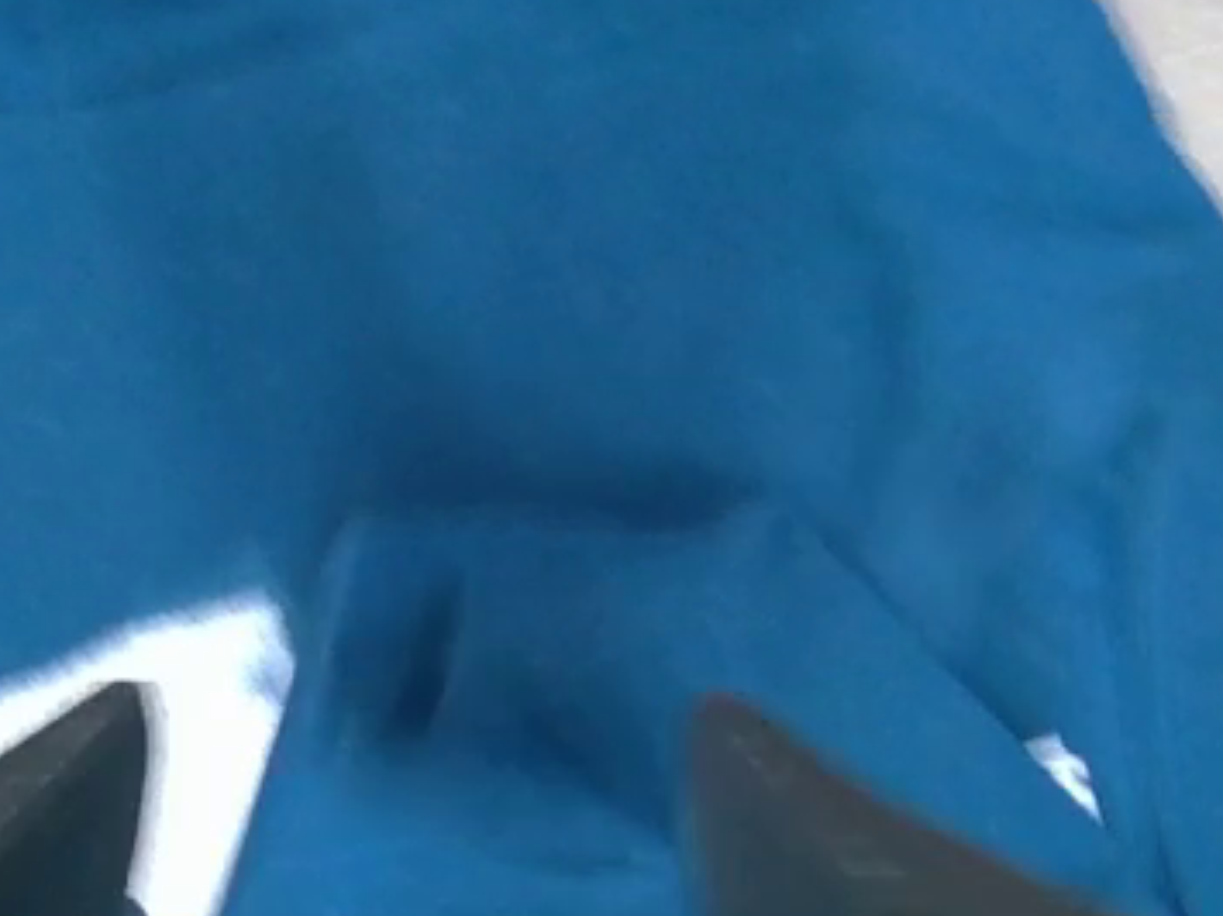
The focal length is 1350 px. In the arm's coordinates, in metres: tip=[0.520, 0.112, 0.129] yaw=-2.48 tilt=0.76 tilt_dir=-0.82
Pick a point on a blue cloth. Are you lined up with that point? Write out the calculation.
Blue cloth: pixel (573, 211)
Spot straight below the gripper: (466, 583)
Gap right in the picture: about 0.019 m
Gap up in the picture: about 0.068 m
Picture right, in the arm's axes = (cos(yaw), sin(yaw)) = (cos(-2.48), sin(-2.48)) = (-0.789, -0.614)
Picture up, in the arm's axes = (-sin(yaw), cos(yaw)) = (0.614, -0.789)
Move = gap right * picture right + gap up * picture up = 0.019 * (-0.789, -0.614) + 0.068 * (0.614, -0.789) = (0.027, -0.065) m
Goal = tip + move = (0.520, 0.112) + (0.027, -0.065) = (0.547, 0.047) m
Distance to move = sqrt(0.027^2 + (-0.065)^2) = 0.070 m
Lined up (within 0.02 m)? 0.070 >= 0.02, so no
